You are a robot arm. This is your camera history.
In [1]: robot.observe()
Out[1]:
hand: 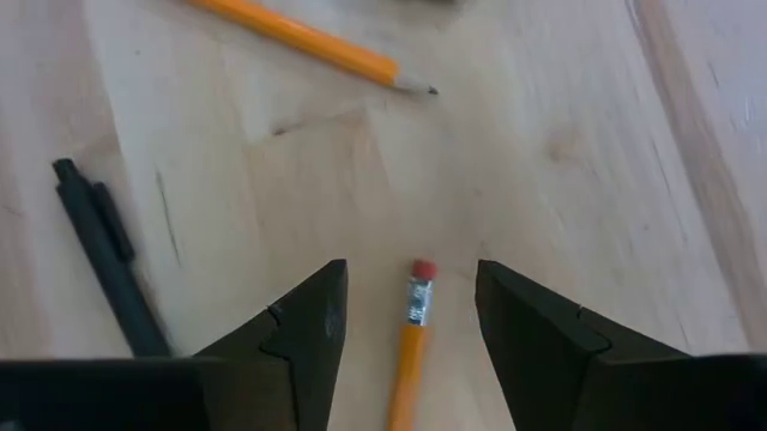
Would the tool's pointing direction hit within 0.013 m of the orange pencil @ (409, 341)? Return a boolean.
false
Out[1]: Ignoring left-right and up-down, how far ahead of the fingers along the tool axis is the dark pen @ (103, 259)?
Along the gripper's pointing direction, the dark pen @ (103, 259) lies ahead of the fingertips by 0.022 m.
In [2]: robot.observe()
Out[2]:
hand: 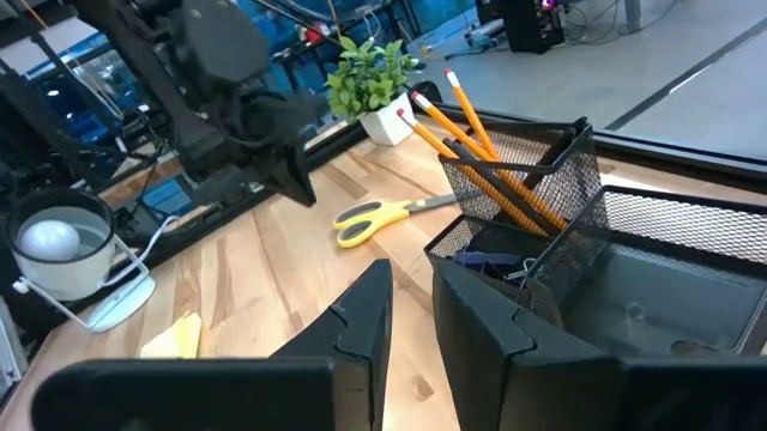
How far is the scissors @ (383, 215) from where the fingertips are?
From the fingertips, the distance to the scissors @ (383, 215) comes to 0.359 m.
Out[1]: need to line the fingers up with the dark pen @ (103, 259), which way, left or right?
To line up with the dark pen @ (103, 259), the gripper must shift left.
